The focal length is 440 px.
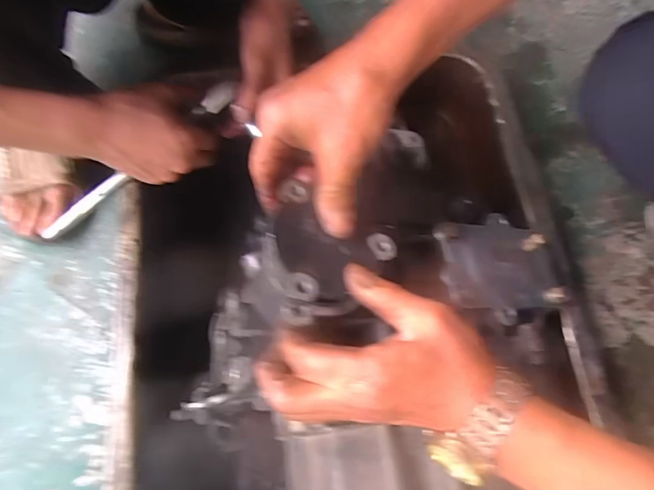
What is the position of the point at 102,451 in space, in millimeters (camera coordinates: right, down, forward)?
(-235, 216, 465)

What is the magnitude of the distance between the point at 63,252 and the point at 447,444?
49.3cm

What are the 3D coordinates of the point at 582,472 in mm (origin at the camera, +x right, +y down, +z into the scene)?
(131, 117, 228)

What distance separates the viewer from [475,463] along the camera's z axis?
257 millimetres

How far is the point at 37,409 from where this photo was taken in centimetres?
47.5

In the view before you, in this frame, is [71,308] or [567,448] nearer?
[567,448]

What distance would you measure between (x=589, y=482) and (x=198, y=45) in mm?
669

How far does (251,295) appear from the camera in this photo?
374 millimetres

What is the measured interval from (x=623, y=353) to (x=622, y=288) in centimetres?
8.1

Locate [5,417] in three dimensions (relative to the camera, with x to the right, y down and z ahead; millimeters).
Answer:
(-342, 183, 472)

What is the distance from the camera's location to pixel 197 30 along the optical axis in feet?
2.044

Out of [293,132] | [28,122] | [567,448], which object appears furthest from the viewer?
[28,122]

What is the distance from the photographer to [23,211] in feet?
1.724

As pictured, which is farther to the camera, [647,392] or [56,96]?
[647,392]

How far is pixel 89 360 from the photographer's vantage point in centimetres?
49.5

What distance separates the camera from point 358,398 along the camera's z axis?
0.245 metres

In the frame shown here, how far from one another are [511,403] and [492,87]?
399 millimetres

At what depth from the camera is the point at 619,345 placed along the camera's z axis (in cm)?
52.4

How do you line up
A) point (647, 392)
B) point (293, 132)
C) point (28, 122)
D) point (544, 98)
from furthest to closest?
point (544, 98)
point (647, 392)
point (28, 122)
point (293, 132)

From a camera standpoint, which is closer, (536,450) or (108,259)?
(536,450)

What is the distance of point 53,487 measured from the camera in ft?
1.479

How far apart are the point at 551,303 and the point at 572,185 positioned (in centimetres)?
28.5

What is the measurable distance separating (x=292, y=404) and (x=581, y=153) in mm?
561
